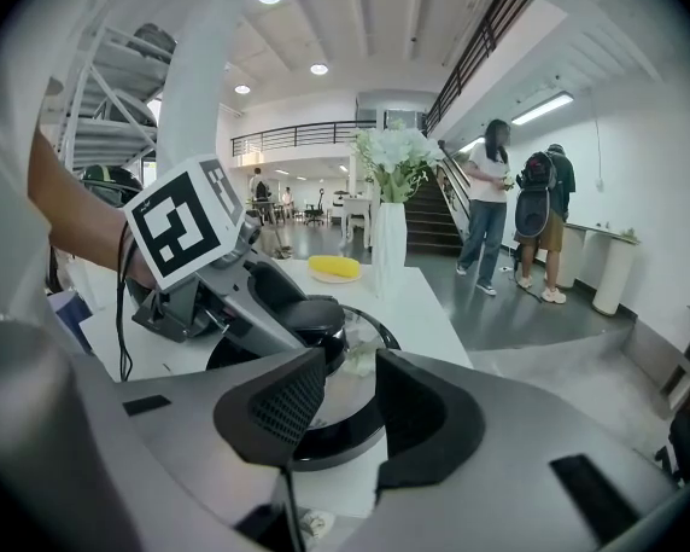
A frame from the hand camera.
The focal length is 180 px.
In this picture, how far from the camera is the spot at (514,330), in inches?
Depth: 41.0 inches.
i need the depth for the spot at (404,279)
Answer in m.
Somewhere near 0.520 meters.
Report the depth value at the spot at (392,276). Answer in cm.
It's 38.1 centimeters away.
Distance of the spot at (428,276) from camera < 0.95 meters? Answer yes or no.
No.
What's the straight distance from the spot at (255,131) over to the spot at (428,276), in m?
7.258 meters or so.
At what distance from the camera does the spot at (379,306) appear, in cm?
It's 39.2 centimeters away.
